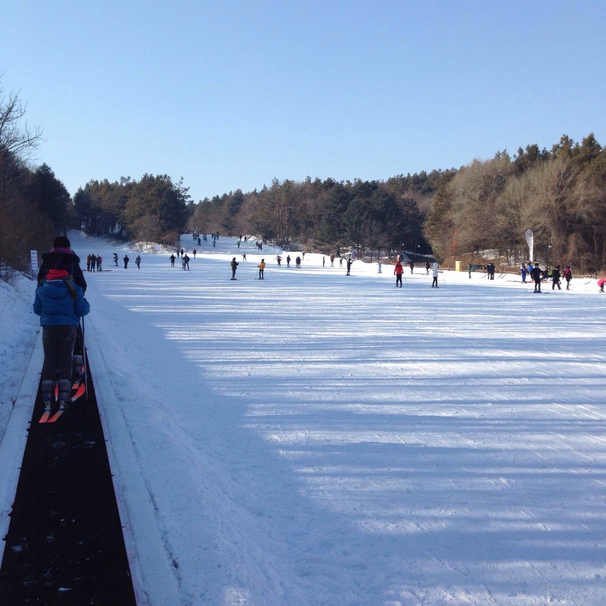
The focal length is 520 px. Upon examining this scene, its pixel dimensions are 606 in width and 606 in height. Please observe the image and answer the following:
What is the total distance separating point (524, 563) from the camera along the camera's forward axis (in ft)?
11.0

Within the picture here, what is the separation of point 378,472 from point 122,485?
2178 millimetres

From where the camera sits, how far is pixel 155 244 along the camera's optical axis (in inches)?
3031

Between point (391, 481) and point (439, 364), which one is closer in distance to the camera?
point (391, 481)

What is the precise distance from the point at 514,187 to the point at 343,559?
53.8 m

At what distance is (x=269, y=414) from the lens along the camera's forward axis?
6.29 metres

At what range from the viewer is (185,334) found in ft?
40.2

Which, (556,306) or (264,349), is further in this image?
(556,306)

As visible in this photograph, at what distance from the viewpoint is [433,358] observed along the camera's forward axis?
953 centimetres

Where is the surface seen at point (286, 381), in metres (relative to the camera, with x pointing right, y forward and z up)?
(-0.25, 7.85, -1.18)

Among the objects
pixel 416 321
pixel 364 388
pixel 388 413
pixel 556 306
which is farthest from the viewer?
pixel 556 306

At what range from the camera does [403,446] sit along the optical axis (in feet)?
17.4

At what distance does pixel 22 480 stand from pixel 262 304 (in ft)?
50.0

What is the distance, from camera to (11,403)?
18.7 feet

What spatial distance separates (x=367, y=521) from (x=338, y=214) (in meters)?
74.8

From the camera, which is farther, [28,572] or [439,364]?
[439,364]

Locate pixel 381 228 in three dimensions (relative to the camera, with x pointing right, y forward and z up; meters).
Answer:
(10.87, 72.31, 10.34)

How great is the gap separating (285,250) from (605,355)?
67.4 m

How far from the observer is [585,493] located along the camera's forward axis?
170 inches

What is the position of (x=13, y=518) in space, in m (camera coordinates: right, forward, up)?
(-1.90, 3.42, -1.42)

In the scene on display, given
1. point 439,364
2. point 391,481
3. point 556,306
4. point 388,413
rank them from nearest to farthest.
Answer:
point 391,481
point 388,413
point 439,364
point 556,306

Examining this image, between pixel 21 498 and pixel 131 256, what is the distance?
65.6 m

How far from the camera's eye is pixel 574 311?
17766 mm
